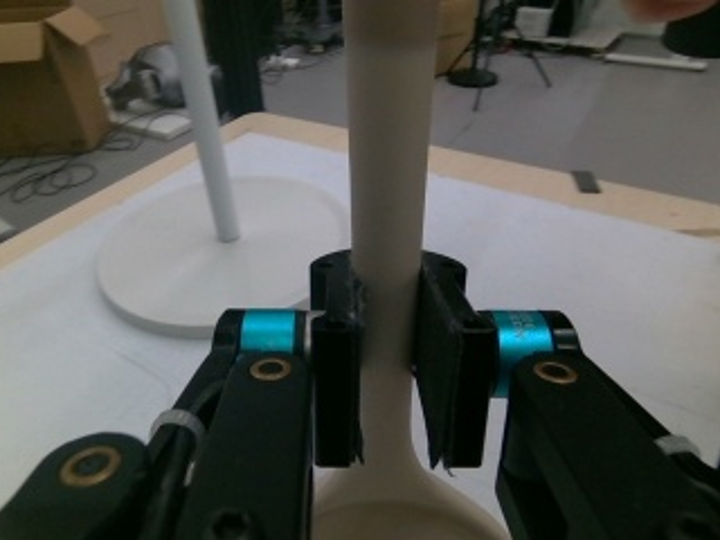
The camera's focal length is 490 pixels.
Measured from the camera, the spatula located at (390, 226) is 3.4 in away.
The difference in camera distance, the point at (518, 115) minus the point at (415, 372), is 84.7 in.
From the camera, the point at (88, 183) is more distant than the point at (444, 273) by 66.9 in.
Depth-wise, of the point at (3, 113) and the point at (169, 509), the nearer is the point at (169, 509).
Looking through the camera, the point at (505, 82) is about 103.8 in away.
The distance from the spatula located at (390, 226) to the point at (169, 509) is 2.1 in.
